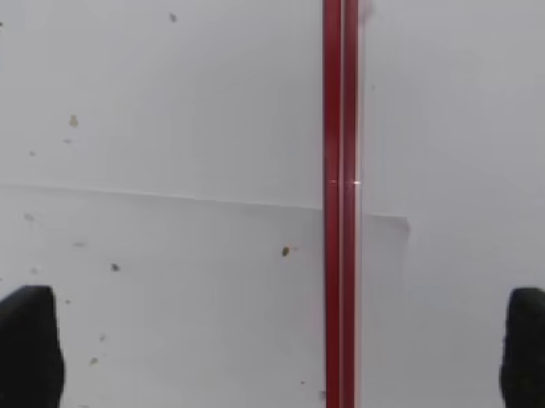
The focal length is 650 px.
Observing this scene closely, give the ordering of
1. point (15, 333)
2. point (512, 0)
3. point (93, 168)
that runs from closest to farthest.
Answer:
point (15, 333), point (512, 0), point (93, 168)

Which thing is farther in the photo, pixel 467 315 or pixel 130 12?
pixel 467 315

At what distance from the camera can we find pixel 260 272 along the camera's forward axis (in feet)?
0.729

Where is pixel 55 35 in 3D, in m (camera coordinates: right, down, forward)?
(-0.066, -0.051, 0.195)

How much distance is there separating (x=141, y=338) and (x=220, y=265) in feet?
0.132

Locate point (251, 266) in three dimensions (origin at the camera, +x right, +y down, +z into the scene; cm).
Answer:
(-0.7, 2.1, 22.2)

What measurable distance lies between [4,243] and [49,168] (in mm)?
32

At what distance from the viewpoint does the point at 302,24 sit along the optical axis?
0.192 meters

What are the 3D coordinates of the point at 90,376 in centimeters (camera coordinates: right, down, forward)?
(-6.5, 6.2, 23.9)

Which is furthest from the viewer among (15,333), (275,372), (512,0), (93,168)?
(275,372)

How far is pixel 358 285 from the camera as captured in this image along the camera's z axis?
0.223m

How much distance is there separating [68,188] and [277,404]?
0.352 feet

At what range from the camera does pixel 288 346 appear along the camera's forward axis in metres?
0.232

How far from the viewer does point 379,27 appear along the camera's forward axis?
19.1cm

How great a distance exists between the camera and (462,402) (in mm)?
238

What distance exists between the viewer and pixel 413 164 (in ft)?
0.678

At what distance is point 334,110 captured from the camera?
201 millimetres

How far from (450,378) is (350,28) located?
12.9 cm

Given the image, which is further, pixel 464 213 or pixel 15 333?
pixel 464 213

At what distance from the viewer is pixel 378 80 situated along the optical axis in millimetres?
197

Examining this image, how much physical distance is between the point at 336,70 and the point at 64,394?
0.498ft

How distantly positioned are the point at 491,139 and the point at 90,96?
127mm

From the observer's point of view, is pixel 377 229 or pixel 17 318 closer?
pixel 17 318
